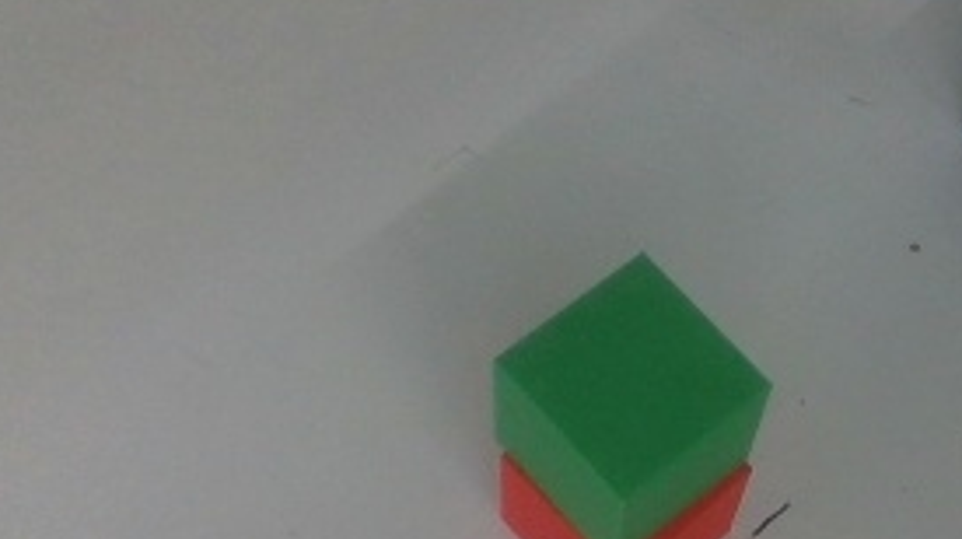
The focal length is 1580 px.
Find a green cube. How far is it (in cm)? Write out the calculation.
Pixel: (627, 390)
Edges: (539, 482), (713, 326)
Span in pixels = √((713 − 539)² + (482 − 326)²) = 234 px
Real span ≈ 6.1 cm
Distance from the camera = focal length × real span / span in pixels = 1580 × 6.1 / 234 = 41.2 cm
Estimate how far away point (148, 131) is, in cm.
55.9
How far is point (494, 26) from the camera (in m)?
0.59
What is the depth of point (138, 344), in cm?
51.9
